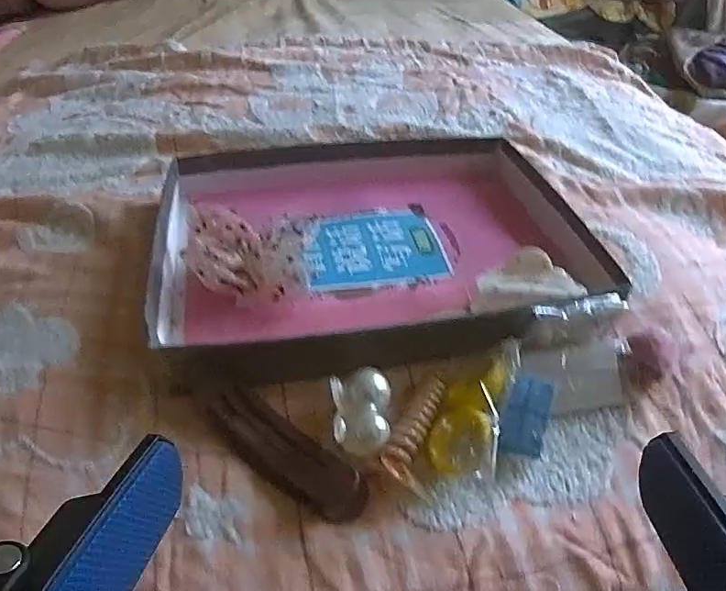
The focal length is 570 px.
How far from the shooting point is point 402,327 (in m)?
0.31

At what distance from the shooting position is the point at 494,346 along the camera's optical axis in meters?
0.34

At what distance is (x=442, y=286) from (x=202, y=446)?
19.4 centimetres

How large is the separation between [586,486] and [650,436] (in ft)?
0.20

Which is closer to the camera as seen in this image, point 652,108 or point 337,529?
point 337,529

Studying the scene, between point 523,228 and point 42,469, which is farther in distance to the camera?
point 523,228

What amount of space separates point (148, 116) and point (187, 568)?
508 millimetres

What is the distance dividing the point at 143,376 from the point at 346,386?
4.95 inches

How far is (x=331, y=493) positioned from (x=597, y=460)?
0.500 feet

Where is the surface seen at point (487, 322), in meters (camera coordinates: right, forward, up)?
(0.071, 0.319, -0.016)

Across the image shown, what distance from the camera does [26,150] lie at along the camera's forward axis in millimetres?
537

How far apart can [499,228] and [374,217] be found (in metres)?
0.10

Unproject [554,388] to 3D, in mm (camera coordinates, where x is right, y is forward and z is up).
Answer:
(104, 295, -51)

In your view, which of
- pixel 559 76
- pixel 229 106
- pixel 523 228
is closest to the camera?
pixel 523 228

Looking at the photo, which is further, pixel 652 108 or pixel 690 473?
pixel 652 108

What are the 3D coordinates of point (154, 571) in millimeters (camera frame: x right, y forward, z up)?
(-103, 237, -133)

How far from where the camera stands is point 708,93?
4.358 ft

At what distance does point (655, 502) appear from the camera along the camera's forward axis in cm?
9.7

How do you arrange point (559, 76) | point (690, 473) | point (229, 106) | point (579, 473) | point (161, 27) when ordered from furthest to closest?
point (161, 27) → point (559, 76) → point (229, 106) → point (579, 473) → point (690, 473)

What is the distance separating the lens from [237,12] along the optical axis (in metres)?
0.97

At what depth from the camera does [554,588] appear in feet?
0.79

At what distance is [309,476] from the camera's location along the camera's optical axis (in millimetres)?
272

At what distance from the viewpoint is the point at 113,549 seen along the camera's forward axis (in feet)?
0.27
